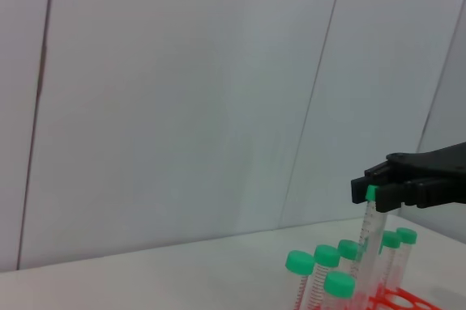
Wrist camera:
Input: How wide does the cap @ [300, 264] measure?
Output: Roughly 2 cm.
